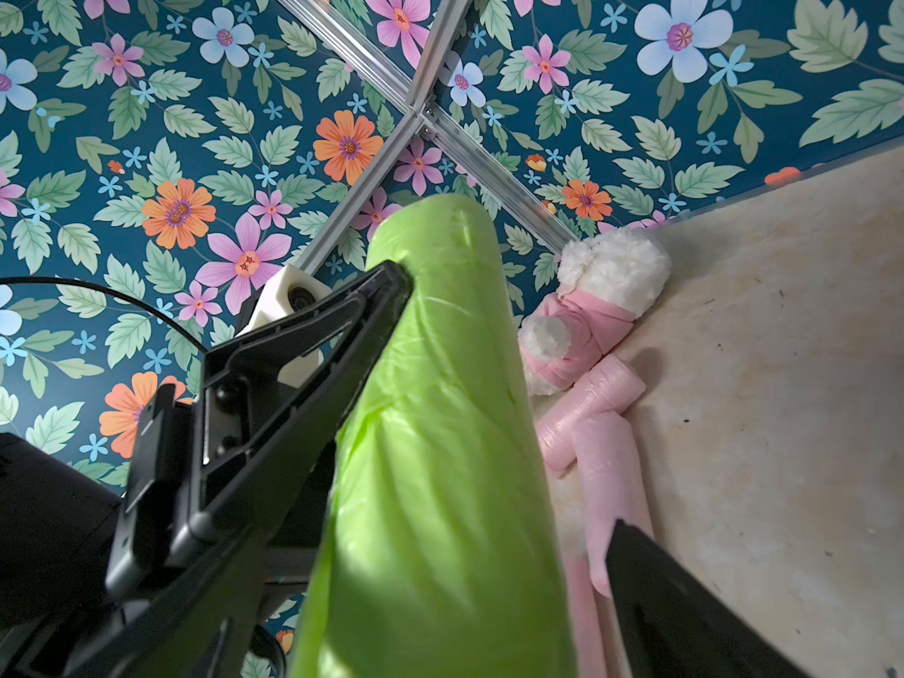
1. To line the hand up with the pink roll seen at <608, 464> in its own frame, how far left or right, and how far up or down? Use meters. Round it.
0.15 right, 0.15 down
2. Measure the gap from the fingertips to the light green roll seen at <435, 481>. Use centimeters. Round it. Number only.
3
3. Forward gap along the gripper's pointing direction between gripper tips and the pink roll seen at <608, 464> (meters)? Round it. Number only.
0.18
